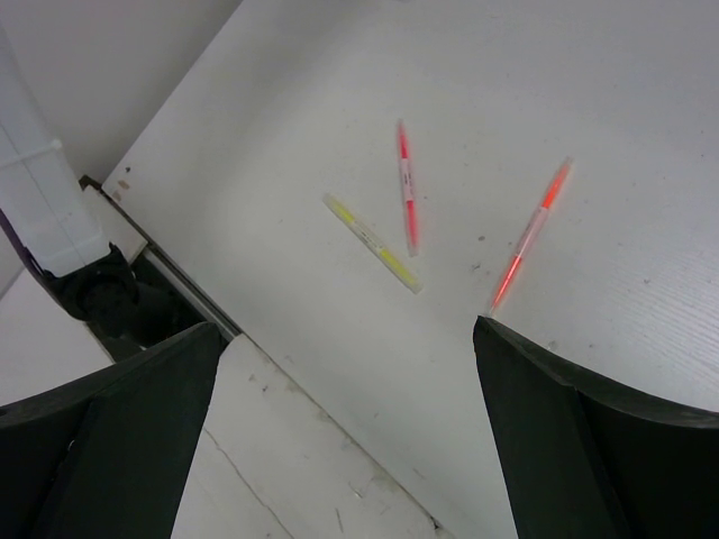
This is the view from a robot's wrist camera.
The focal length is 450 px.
the marker at (355, 225) depth along approach from the jaw tips ... 24.2 cm
the pen at (537, 219) depth along approach from the jaw tips ... 19.0 cm
